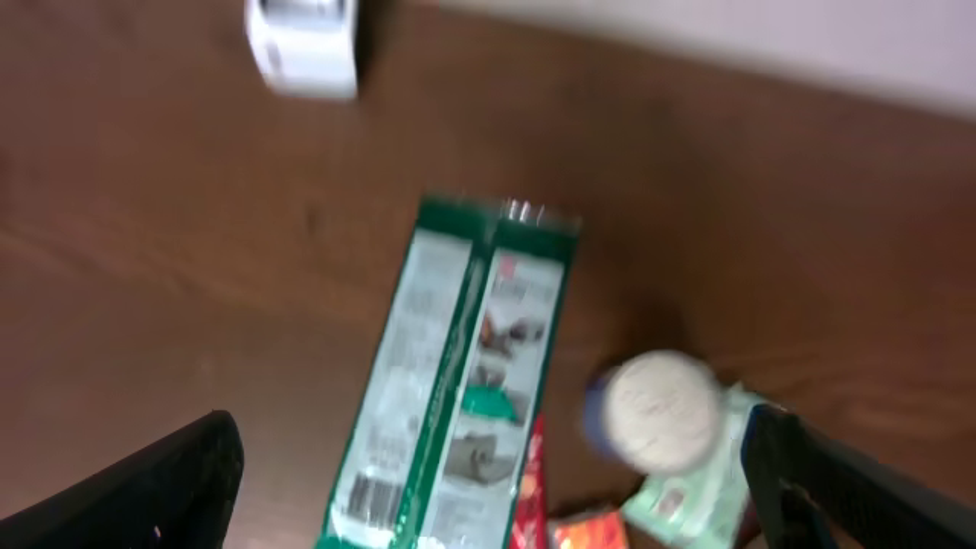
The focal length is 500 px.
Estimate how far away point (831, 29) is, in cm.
46.0
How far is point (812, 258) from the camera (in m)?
0.46
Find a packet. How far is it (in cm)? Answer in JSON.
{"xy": [424, 490], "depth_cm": 36.3}
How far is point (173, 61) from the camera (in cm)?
46.1
